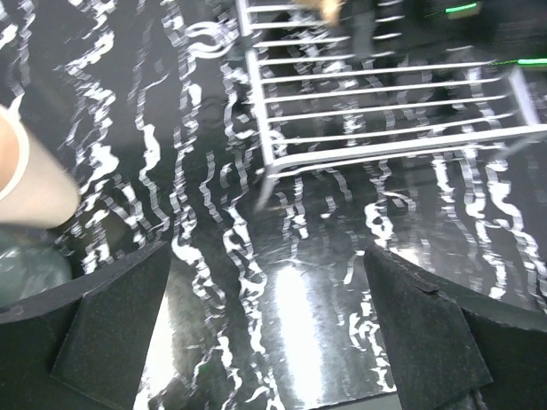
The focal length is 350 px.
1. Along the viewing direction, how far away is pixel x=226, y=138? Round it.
0.40 m.
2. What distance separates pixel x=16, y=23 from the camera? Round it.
0.40 m.
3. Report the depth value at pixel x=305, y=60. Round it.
0.44 m.
